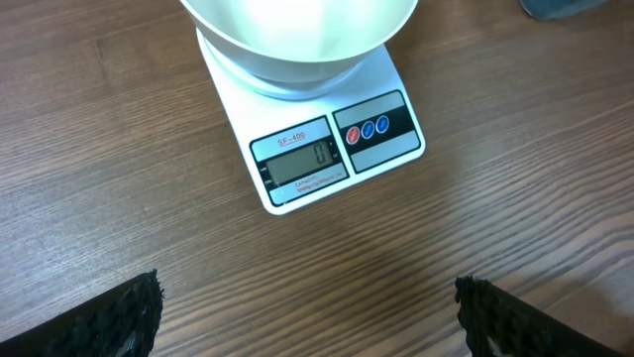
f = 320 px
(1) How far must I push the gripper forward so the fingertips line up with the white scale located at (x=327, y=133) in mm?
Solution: 182 millimeters.
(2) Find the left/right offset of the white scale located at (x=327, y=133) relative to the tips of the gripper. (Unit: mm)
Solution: Right by 8 millimeters.
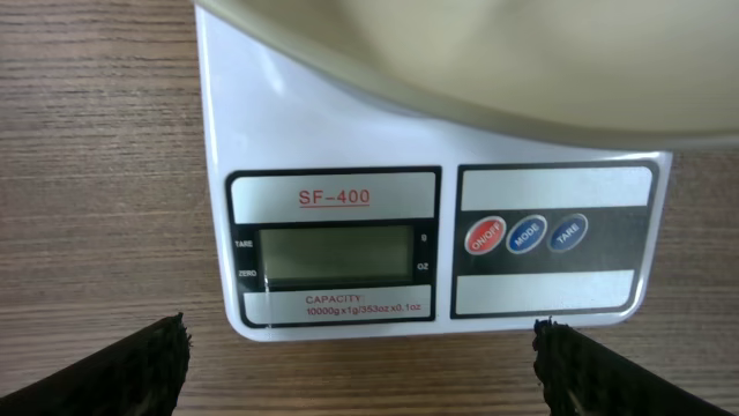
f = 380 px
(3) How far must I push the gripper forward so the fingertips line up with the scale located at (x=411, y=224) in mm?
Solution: 38 millimeters.
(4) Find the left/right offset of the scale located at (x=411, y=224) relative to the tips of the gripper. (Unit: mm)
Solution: Right by 14 millimeters.
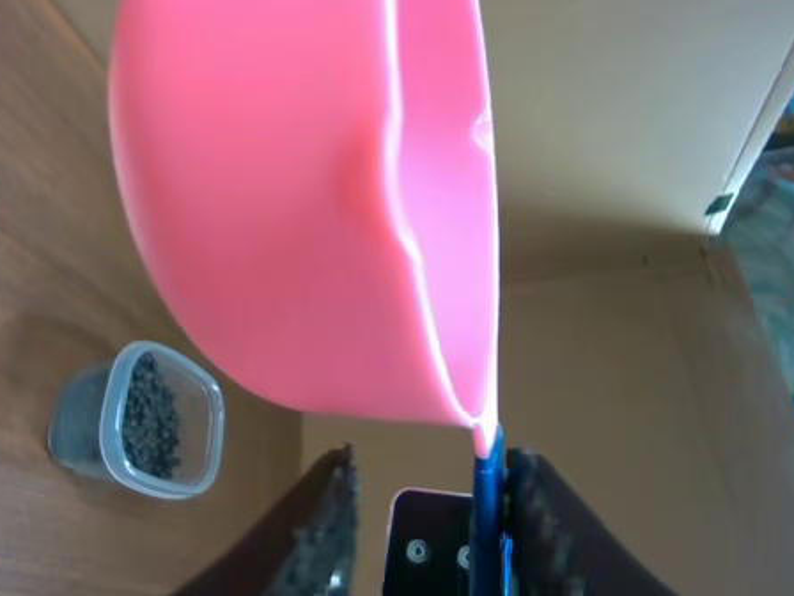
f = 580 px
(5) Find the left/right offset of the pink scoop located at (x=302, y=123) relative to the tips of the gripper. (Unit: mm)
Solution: Left by 17 millimeters.
